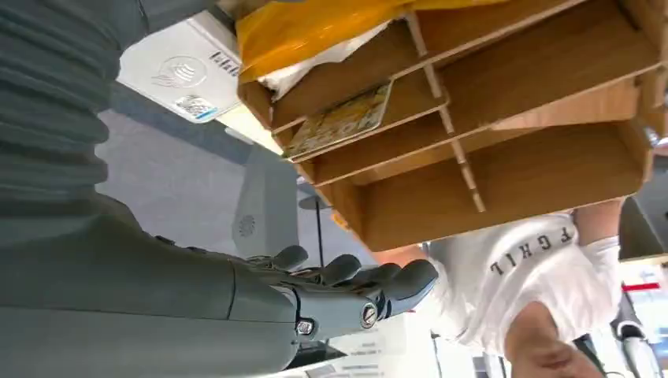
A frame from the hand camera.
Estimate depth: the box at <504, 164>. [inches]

Approx. 10.2 in.

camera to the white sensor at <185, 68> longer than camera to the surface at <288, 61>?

Yes.

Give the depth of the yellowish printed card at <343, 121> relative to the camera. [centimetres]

Approx. 17.1 cm.

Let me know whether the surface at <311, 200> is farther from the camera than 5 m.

No.

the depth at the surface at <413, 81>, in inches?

Approx. 7.9 in.

